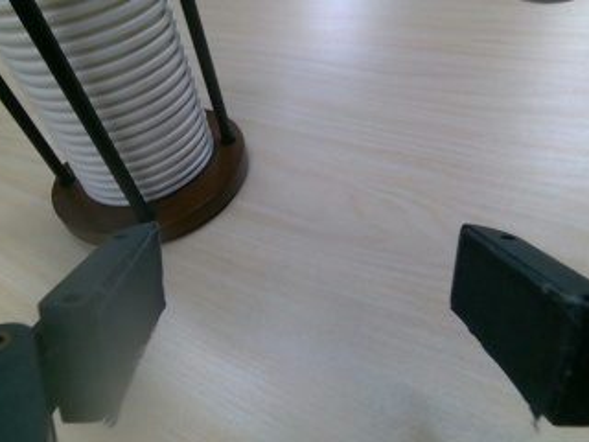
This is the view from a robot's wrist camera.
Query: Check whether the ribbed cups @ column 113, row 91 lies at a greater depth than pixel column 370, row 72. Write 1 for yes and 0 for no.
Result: 0
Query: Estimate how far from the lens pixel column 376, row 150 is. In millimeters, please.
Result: 218 millimeters.
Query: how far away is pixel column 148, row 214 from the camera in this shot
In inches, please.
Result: 7.0 inches.
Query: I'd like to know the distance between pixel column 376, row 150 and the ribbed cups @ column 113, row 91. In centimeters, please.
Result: 13.3 centimeters.
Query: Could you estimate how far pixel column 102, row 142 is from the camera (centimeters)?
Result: 14.7 centimeters.
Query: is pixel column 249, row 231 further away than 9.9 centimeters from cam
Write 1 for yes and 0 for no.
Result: 1
